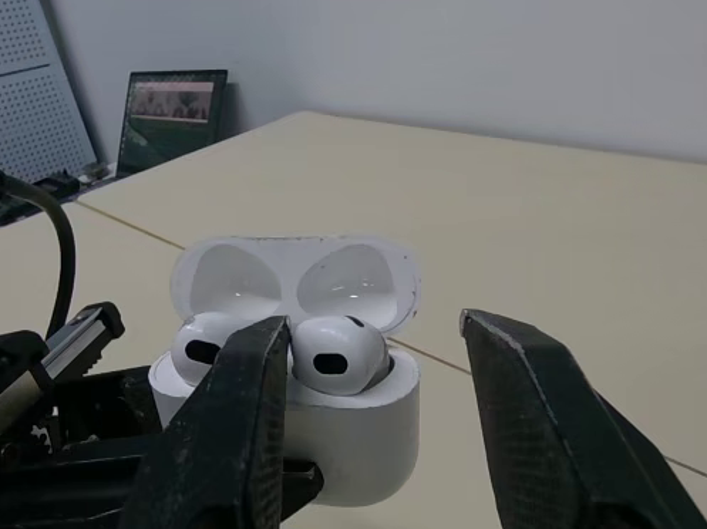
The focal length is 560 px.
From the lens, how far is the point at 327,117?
0.826m

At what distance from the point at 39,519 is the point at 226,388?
57 mm

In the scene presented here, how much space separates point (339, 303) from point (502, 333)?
34 millimetres

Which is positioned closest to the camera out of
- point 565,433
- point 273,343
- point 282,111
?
point 565,433

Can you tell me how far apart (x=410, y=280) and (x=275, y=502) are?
5.0 centimetres

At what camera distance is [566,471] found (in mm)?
61

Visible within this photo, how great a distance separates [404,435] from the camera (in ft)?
0.345

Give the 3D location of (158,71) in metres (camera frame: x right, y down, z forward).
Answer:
(-0.364, -0.359, 1.021)

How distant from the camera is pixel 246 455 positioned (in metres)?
0.060

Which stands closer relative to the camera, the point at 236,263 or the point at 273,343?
the point at 273,343

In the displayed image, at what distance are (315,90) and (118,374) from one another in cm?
74.8

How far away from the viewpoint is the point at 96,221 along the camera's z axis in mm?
593

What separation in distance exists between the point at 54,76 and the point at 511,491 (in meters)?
1.434

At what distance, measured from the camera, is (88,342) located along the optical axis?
155mm

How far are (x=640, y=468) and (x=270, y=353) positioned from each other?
0.161 feet

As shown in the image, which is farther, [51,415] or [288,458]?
[51,415]

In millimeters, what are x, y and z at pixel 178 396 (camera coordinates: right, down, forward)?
(-33, 25, 103)

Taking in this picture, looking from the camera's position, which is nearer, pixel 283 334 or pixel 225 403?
pixel 225 403

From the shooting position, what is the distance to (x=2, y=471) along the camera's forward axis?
10.6 cm

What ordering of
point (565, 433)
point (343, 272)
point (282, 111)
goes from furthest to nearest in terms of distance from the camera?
point (282, 111) > point (343, 272) > point (565, 433)

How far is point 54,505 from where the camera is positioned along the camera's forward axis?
9.8 cm

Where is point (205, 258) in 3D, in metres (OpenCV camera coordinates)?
(-0.030, -0.001, 0.112)

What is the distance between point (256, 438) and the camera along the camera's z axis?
2.50 inches
